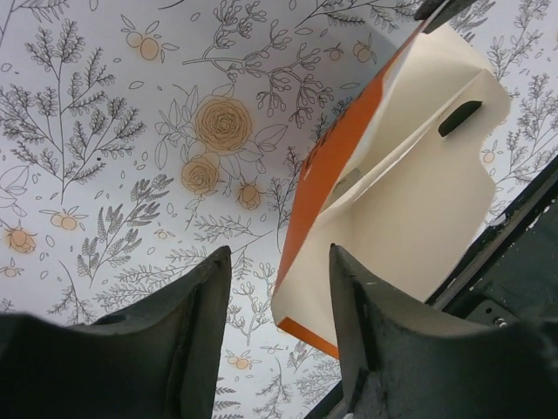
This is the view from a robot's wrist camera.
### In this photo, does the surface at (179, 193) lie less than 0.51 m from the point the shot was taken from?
Yes.

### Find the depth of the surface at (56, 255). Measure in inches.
10.2 in.

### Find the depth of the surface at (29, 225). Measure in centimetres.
24.8 cm.

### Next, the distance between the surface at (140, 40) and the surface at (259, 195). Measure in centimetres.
12.8 cm.

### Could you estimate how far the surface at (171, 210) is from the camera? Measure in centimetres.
25.7 cm.

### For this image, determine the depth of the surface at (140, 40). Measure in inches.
8.4 in.

